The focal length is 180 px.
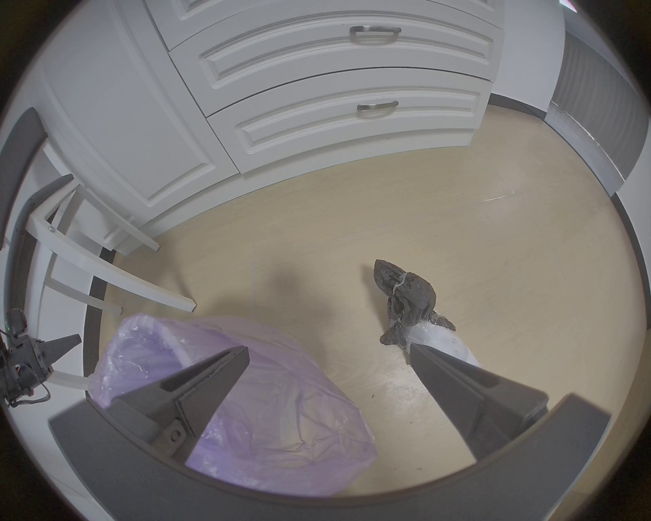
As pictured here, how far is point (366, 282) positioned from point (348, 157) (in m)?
0.38

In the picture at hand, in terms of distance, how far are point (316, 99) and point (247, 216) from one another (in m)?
0.36

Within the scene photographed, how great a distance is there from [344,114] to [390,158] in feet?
0.68

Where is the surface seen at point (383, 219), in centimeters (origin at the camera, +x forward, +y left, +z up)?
(39.3, -13.7, 9.6)

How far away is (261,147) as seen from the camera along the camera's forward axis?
0.39 m

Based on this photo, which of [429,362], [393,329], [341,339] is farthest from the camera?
[341,339]

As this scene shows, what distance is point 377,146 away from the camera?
18.03 inches

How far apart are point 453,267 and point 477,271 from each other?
61mm

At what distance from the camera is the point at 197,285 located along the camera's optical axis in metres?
0.41

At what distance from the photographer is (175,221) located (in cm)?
52.3

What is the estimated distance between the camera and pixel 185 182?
40.5 cm

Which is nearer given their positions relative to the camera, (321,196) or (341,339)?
(341,339)

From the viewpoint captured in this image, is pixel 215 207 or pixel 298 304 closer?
pixel 298 304

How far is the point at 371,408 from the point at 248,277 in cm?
36.8

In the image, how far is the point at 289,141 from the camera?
0.39 m

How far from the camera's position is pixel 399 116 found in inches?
14.42

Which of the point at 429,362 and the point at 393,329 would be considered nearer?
the point at 429,362

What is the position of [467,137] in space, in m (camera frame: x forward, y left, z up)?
(0.431, -0.503, 0.436)

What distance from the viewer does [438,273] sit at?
0.32 metres

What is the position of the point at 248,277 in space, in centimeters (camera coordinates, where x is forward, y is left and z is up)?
(39.2, 18.0, -3.9)

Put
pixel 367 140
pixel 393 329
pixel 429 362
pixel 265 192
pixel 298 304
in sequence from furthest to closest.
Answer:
pixel 265 192
pixel 367 140
pixel 298 304
pixel 393 329
pixel 429 362

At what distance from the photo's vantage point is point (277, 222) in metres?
0.45

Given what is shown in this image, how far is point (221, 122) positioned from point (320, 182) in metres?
0.30
